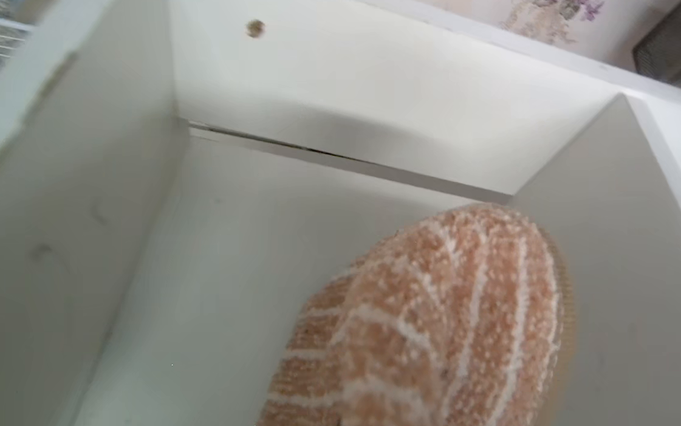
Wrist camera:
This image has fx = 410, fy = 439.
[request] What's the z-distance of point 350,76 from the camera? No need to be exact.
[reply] roughly 16 centimeters
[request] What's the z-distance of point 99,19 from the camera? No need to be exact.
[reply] roughly 11 centimeters
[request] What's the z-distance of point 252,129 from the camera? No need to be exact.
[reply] roughly 19 centimeters
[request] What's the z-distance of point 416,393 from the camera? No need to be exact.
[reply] roughly 7 centimeters
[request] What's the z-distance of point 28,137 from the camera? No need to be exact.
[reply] roughly 10 centimeters
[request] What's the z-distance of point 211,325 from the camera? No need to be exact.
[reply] roughly 19 centimeters
